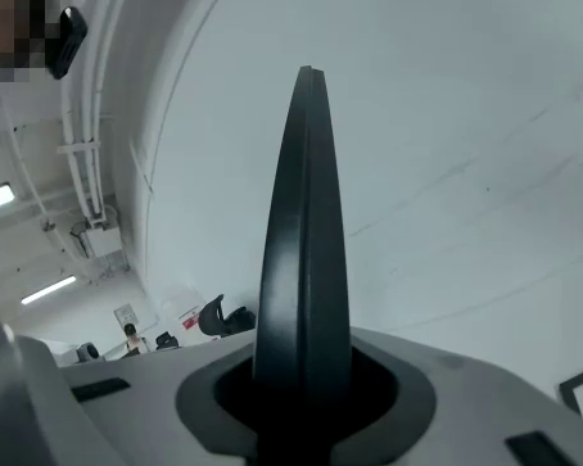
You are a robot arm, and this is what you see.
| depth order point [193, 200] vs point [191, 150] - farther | point [193, 200] |
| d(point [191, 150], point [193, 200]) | 24.5 centimeters |
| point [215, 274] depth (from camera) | 103.3 centimeters |
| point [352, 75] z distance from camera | 32.9 centimeters |
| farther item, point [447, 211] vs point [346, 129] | point [346, 129] |
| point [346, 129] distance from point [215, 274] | 95.9 centimeters |
